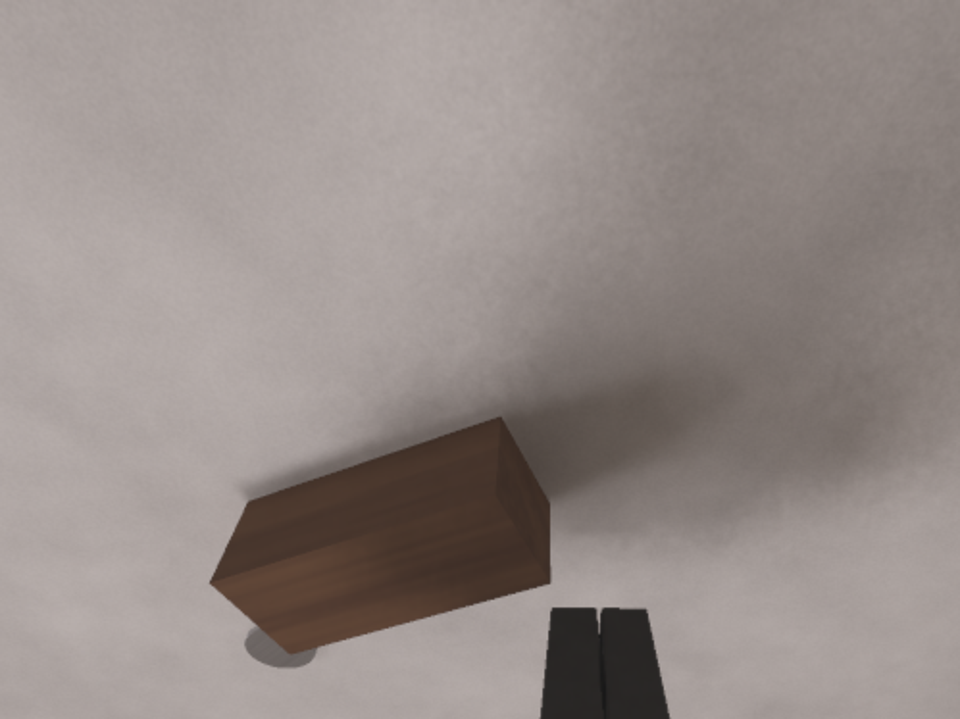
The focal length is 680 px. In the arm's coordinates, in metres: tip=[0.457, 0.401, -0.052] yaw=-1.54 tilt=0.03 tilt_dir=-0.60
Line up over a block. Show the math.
Block: pixel (391, 541)
Going straight down, the gripper lands at: (587, 522)
Offset right in the image ≈ -0.042 m
Offset up in the image ≈ 0.020 m (as if seen from straight overhead; perspective puts the point's pixel below the landing spot)
Image right, in the arm's axes = (cos(yaw), sin(yaw)) = (cos(-1.54), sin(-1.54)) = (0.031, -1.000)
Image up, in the arm's axes = (-sin(yaw), cos(yaw)) = (1.000, 0.031)
Move = offset right · image right + offset up · image up = -0.042 · (0.031, -1.000) + 0.020 · (1.000, 0.031) = (0.019, 0.043) m
Target = tip + move = (0.457, 0.401) + (0.019, 0.043) = (0.476, 0.444) m
Length of the move = √(0.019² + 0.043²) = 0.047 m
Lined up already (within 0.02 m)? 0.047 ≥ 0.02, so no
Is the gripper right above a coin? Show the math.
Coin: pixel (272, 652)
Going straight down, the gripper lands at: (587, 522)
Offset right in the image ≈ -0.091 m
Offset up in the image ≈ -0.052 m
Image right, in the arm's axes = (cos(yaw), sin(yaw)) = (cos(-1.54), sin(-1.54)) = (0.031, -1.000)
Image up, in the arm's axes = (-sin(yaw), cos(yaw)) = (1.000, 0.031)
Move = offset right · image right + offset up · image up = -0.091 · (0.031, -1.000) + (-0.052) · (1.000, 0.031) = (-0.055, 0.089) m
Target = tip + move = (0.457, 0.401) + (-0.055, 0.089) = (0.402, 0.490) m
Length of the move = √((-0.055)² + 0.089²) = 0.105 m
Lined up (within 0.02 m)? 0.105 ≥ 0.02, so no
